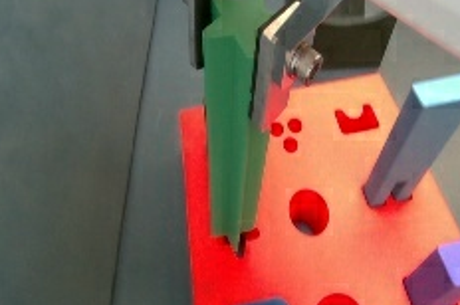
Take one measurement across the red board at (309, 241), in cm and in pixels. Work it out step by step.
Real size ≈ 22.7 cm
Opposite edges: (191, 249), (458, 231)
Size in the image = √((458 - 191)² + (249 - 231)²) = 268 px
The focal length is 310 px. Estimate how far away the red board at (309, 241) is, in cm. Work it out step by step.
Distance = focal length × real size / size in the image = 310 × 22.7 / 268 = 26.3 cm
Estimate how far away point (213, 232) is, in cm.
23.4
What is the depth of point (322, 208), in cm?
28.9
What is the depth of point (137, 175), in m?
0.363
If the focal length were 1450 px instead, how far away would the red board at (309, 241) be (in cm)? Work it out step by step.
Distance = focal length × real size / size in the image = 1450 × 22.7 / 268 = 122.8 cm
